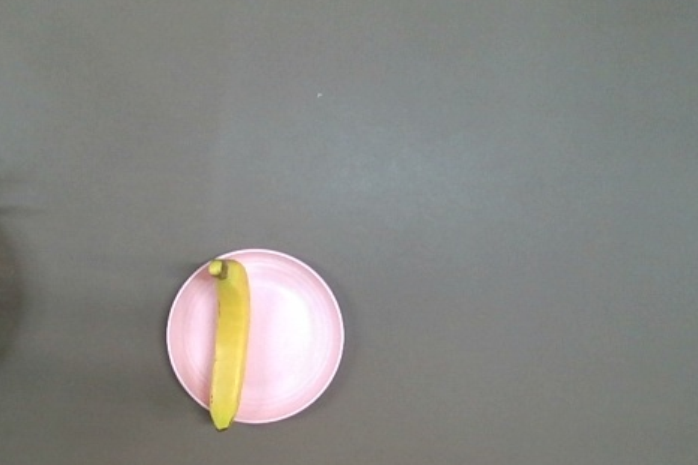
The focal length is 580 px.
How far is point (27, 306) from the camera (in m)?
0.661
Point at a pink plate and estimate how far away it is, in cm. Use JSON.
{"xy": [297, 335], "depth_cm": 66.4}
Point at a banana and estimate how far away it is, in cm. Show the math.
Pixel: (226, 270)
Opposite edges: (228, 260), (230, 422)
Size in pixels = √((230 - 228)² + (422 - 260)²) = 162 px
Actual size ≈ 18.0 cm
Depth = focal length · actual size / size in pixels = 580 · 18.0 / 162 = 64.4 cm
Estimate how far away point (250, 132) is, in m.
0.641
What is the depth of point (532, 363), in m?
0.684
